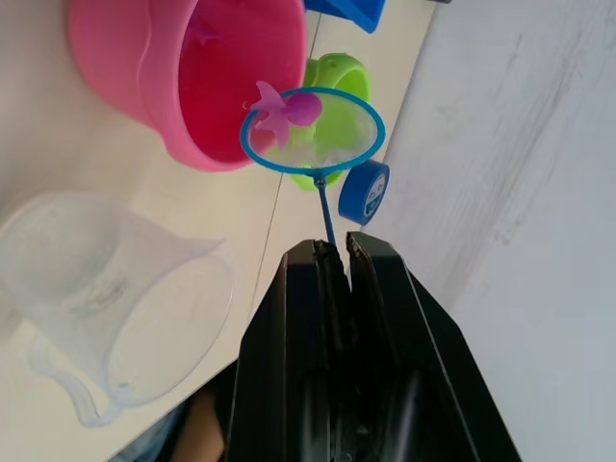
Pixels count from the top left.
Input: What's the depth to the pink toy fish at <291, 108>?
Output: 20.4 cm
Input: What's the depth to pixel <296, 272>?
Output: 7.1 cm
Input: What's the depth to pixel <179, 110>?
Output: 16.8 cm
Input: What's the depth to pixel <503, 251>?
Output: 72.3 cm
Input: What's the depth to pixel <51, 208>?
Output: 21.6 cm
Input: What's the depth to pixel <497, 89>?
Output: 66.1 cm
